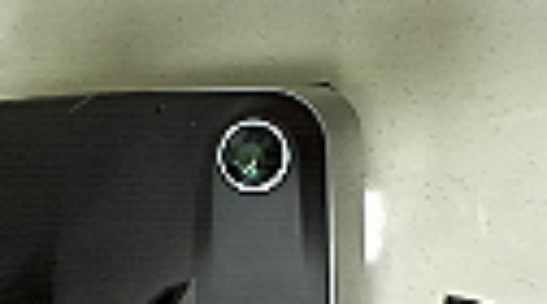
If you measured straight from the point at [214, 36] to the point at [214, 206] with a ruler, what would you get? 14.9 inches
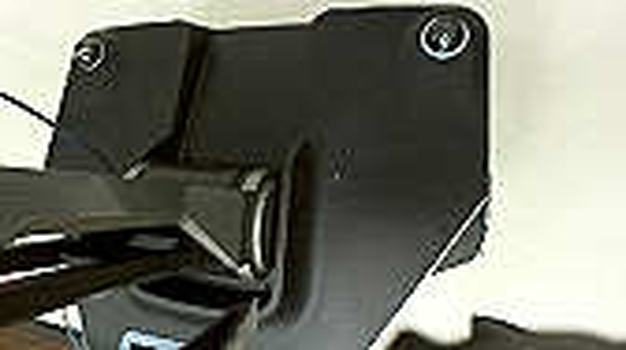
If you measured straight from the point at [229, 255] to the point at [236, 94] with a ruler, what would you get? 10.9 inches
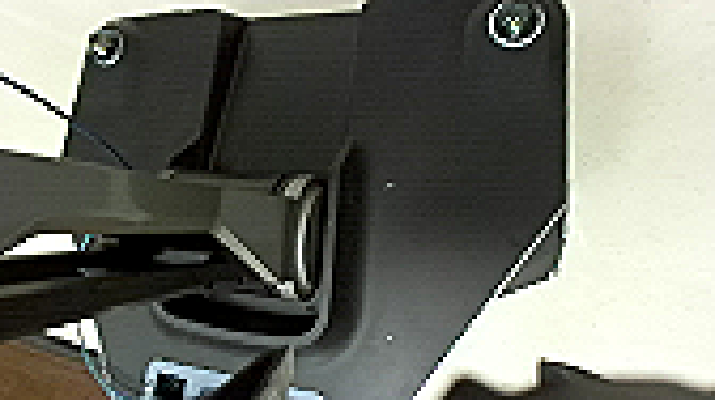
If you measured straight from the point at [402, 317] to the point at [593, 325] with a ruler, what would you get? 15.5 inches
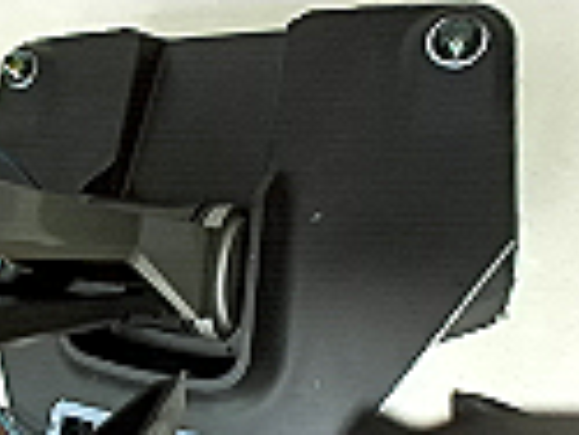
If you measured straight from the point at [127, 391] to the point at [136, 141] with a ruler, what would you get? 11.3 inches
